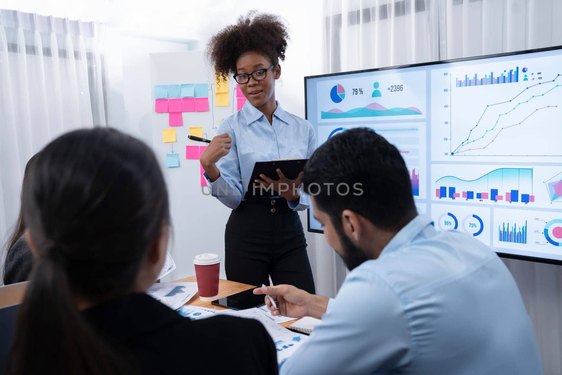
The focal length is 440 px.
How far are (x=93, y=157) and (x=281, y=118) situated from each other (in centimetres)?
173

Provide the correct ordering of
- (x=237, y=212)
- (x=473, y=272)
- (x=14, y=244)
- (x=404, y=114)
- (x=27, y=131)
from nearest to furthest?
(x=473, y=272)
(x=14, y=244)
(x=237, y=212)
(x=404, y=114)
(x=27, y=131)

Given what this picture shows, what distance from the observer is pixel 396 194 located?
0.97m

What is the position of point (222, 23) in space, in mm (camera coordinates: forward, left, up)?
(3543, 472, 1324)

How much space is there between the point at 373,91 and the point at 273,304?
5.40 ft

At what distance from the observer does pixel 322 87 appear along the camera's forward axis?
2.74m

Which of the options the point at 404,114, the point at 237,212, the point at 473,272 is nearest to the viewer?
the point at 473,272

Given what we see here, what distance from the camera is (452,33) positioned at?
2.44 meters

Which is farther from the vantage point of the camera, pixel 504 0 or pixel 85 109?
pixel 85 109

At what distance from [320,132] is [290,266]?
3.50 feet

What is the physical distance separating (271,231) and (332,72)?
4.48 feet

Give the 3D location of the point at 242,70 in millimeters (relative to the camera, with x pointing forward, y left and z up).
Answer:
(2137, 189, 571)

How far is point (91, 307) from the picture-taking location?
59 cm

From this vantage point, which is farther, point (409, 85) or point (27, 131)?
point (27, 131)

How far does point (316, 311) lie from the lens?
1296 millimetres

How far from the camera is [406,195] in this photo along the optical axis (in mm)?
986

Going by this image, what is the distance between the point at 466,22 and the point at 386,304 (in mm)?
2102

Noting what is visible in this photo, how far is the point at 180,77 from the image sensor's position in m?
3.19

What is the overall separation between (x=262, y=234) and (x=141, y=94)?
2.10 meters

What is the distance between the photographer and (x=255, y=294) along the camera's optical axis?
1.47 meters

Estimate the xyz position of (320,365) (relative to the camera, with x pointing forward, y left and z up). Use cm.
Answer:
(84, -8, -34)

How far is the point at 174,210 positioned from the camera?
3.31 m

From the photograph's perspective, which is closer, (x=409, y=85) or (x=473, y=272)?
(x=473, y=272)
